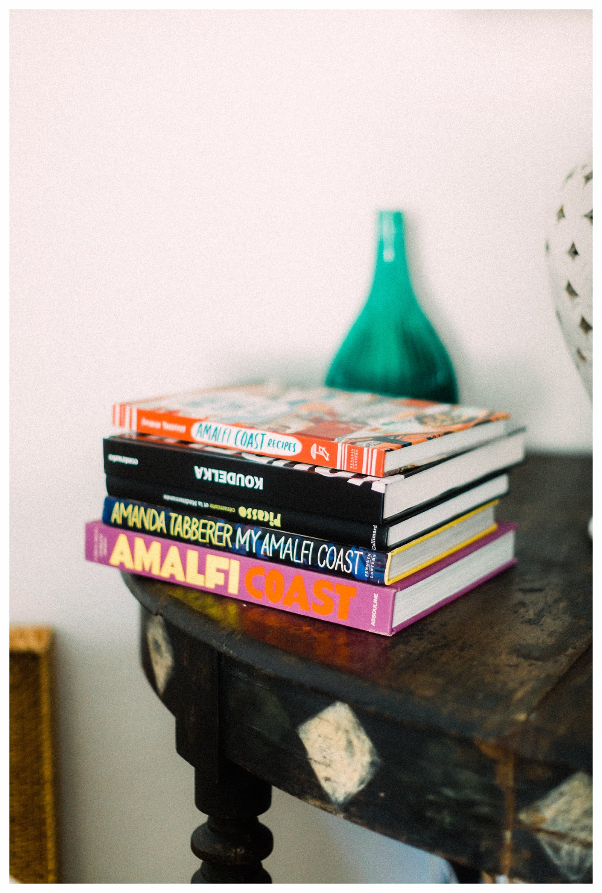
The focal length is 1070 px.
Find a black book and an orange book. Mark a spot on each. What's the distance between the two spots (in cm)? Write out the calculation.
Black book: pixel (300, 478), depth ≈ 93.6 cm
Orange book: pixel (316, 424), depth ≈ 100.2 cm
Difference across the image ≈ 5.1 cm
Depth difference = 100.2 − 93.6 = 6.6 cm
Distance = √(difference across the image² + depth difference²) = √(5.1² + 6.6²) = 8.3 cm
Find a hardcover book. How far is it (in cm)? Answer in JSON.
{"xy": [304, 581], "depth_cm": 93.4}
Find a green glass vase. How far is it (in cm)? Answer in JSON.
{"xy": [394, 332], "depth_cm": 130.5}
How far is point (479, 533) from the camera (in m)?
1.04
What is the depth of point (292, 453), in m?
0.95
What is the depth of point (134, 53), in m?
1.39
